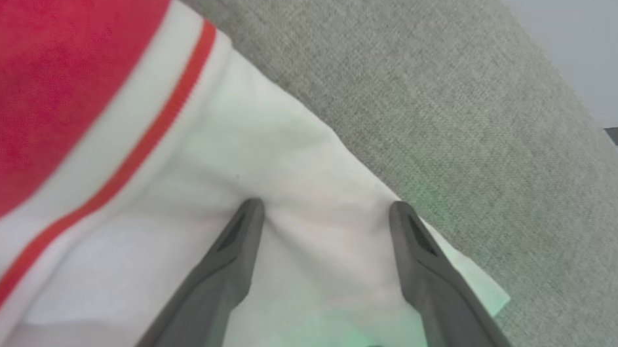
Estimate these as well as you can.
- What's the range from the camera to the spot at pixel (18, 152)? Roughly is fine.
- 8 cm
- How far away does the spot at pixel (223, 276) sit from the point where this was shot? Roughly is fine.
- 8 cm
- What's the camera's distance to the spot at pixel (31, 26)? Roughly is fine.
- 8 cm
